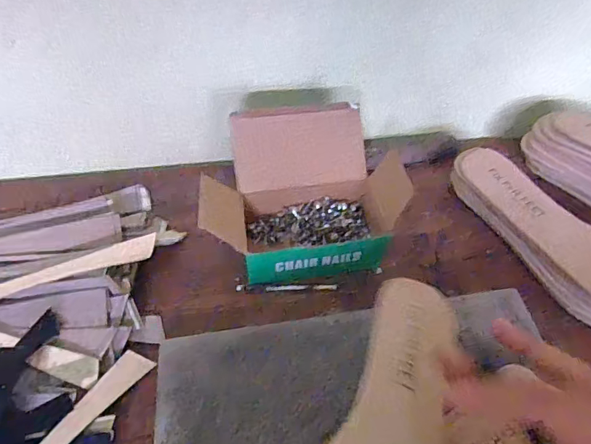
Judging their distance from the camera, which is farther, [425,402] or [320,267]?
[320,267]

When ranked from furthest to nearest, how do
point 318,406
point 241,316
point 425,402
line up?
1. point 241,316
2. point 318,406
3. point 425,402

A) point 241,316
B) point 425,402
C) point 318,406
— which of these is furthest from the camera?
point 241,316

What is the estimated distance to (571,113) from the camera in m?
0.471

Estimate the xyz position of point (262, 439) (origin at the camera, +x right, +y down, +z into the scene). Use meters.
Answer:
(-0.022, 0.144, 0.306)

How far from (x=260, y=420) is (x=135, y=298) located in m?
0.152

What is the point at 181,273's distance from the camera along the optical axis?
412 millimetres

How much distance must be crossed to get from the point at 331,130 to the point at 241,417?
24.9cm

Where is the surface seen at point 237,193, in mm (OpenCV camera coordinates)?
(-51, -25, 402)

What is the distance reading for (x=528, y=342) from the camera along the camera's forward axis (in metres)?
0.249

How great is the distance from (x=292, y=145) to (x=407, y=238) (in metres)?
0.143

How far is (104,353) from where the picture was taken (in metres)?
0.345

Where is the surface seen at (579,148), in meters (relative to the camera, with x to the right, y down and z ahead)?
(0.271, -0.070, 0.434)

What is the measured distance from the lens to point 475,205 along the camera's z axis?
45.0cm

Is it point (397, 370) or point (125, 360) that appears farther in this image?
point (125, 360)

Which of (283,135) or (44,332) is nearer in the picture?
(44,332)

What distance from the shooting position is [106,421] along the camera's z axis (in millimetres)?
320

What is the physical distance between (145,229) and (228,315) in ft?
0.382

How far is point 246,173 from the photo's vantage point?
16.15 inches

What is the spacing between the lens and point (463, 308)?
378 mm

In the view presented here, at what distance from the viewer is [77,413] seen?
0.315m

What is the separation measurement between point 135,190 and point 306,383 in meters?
0.259

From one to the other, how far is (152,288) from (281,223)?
12.8cm
